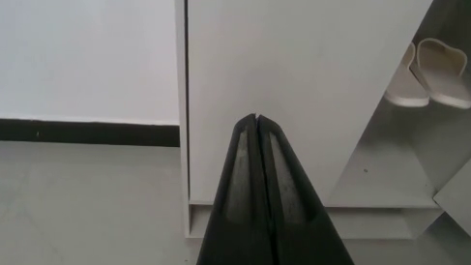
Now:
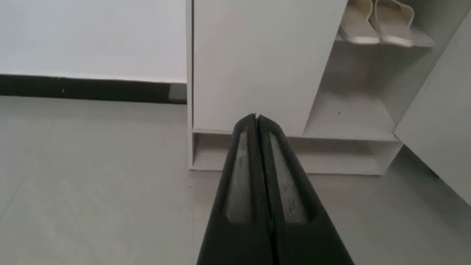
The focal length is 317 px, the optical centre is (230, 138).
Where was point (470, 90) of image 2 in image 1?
out of view
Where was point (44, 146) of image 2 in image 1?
[13, 208]
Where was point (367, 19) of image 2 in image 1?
[408, 68]
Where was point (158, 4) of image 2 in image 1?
[148, 40]
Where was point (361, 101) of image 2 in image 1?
[390, 153]
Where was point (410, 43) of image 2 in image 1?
[467, 104]
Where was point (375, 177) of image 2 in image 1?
[406, 242]
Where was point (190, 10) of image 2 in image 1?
[184, 77]
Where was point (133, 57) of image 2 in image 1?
[120, 98]
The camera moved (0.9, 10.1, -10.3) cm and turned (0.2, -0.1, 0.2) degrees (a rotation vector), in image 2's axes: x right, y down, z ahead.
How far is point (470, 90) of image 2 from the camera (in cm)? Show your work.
In image 1: out of view, so can't triangulate
Estimated depth ~ 43.2 cm
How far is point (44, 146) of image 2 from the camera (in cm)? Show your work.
In image 1: (13, 208)
Lens distortion: small
With the camera's turn undone = (13, 208) rotated by (-0.2, 0.1, -0.2) degrees = (14, 210)
Disparity in y = 210 - 146 = 64 px
Pixels from centre = 210 - 138 = 72 px
Depth = (focal length * move down - pixels from centre * move ahead) / disparity = (317 * 10.1 - 72 * (-10.3)) / 64 = (3201.7 - (-741.6)) / 64 = 3943.3 / 64 = 61.6 cm
